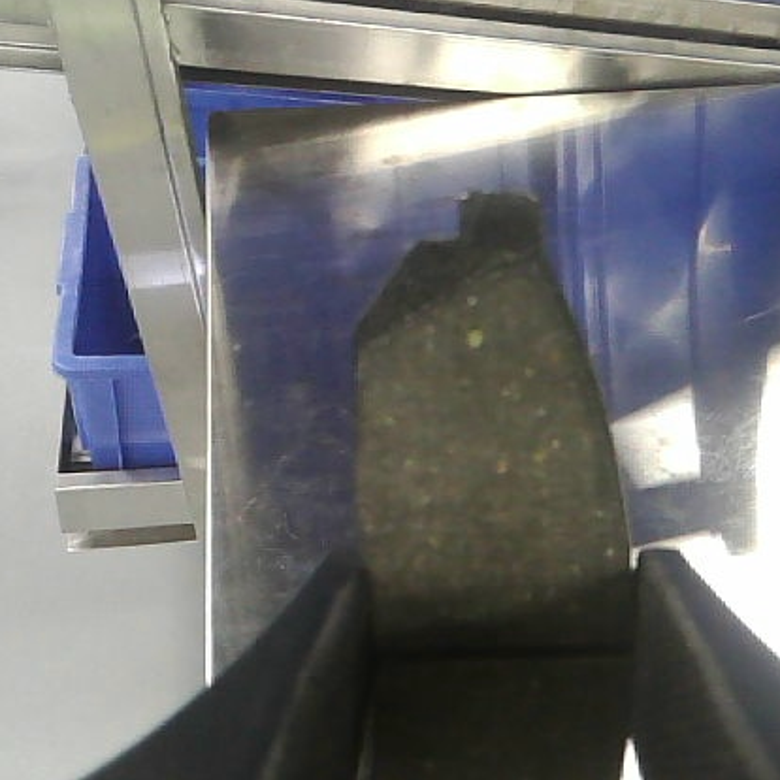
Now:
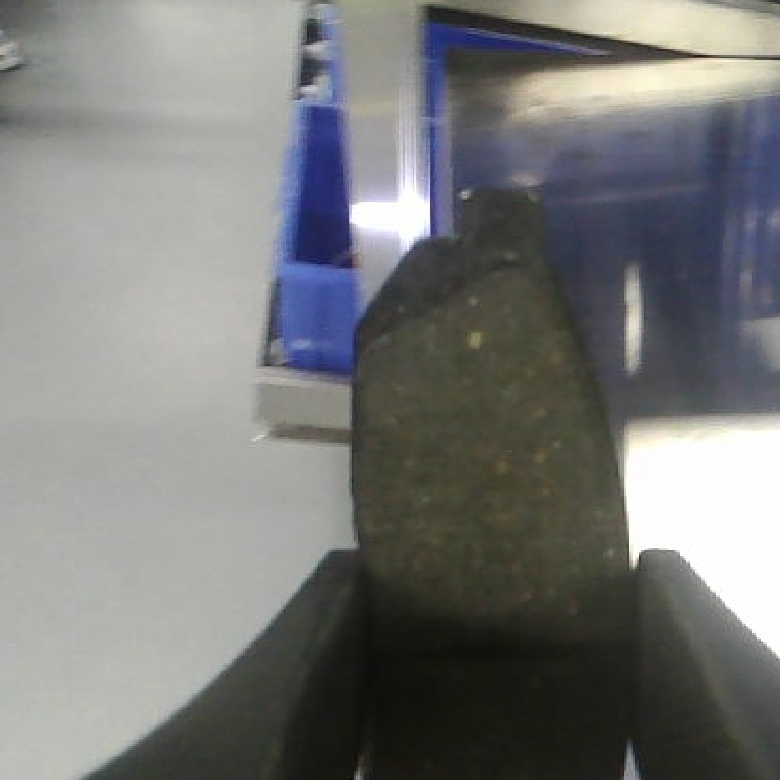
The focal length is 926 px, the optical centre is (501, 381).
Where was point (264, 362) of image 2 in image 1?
[63, 467]
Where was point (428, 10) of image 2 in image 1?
[182, 70]
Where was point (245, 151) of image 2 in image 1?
[44, 198]
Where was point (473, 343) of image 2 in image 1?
moved
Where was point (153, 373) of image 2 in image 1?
out of view
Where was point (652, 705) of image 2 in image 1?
on the gripper
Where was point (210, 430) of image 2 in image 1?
[32, 522]
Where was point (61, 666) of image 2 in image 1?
out of view
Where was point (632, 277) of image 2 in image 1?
hidden
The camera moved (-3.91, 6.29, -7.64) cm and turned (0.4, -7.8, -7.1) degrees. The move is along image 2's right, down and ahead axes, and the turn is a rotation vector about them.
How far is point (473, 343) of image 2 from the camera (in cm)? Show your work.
Match in image 1: it moved, so can't triangulate
Estimated depth ~ 11.3 cm
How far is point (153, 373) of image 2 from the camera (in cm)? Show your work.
Match in image 1: out of view, so can't triangulate
Estimated depth ~ 164.1 cm
